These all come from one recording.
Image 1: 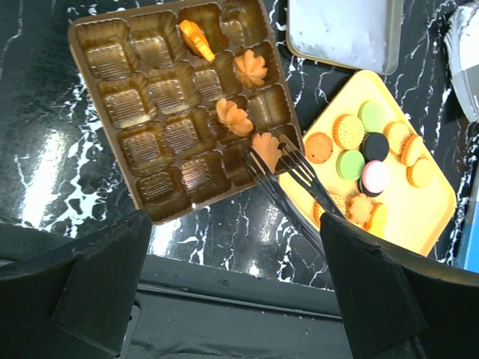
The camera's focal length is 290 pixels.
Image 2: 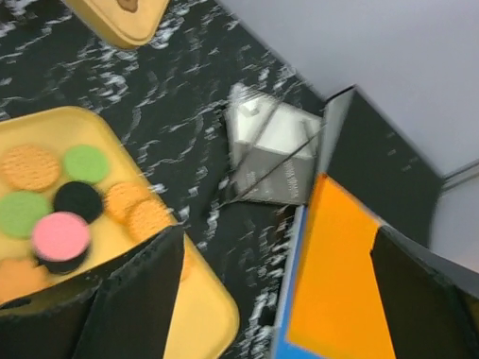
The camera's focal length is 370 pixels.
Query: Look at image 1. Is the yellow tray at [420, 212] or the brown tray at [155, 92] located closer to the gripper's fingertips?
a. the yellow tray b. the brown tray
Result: b.
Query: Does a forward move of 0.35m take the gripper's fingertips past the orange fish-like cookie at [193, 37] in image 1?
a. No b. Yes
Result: b.
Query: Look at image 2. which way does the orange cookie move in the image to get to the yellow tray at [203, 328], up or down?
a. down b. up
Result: a.
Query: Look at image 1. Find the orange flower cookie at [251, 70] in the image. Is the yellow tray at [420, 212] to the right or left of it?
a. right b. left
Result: a.
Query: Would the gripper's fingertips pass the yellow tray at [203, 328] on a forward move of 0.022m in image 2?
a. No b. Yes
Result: a.
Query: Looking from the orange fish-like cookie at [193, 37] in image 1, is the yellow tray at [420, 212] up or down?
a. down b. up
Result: a.
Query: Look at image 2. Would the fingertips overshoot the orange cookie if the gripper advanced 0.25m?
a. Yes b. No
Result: a.
